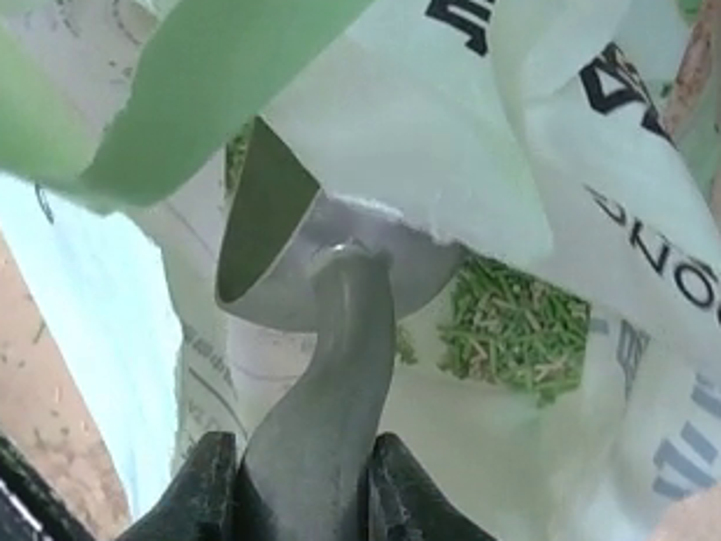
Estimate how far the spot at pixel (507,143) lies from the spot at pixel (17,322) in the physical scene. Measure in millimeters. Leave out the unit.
375
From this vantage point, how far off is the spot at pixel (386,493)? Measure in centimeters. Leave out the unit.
11.4
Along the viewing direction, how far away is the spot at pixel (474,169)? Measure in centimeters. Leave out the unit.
13.4
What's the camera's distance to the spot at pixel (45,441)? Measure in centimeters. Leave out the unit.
45.5
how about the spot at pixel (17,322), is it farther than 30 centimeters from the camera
yes
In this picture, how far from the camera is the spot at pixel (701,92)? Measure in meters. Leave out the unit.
0.262
